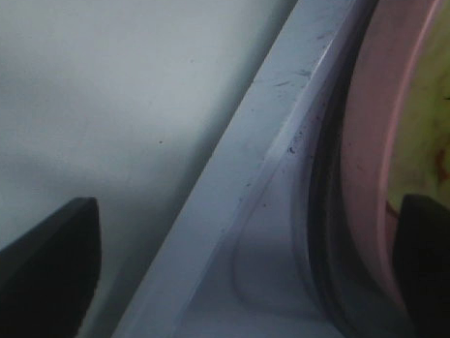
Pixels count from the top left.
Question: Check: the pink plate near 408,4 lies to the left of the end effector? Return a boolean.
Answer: false

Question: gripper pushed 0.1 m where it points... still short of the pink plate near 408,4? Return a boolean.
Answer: false

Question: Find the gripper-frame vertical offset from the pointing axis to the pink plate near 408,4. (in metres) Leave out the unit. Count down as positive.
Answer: -0.047

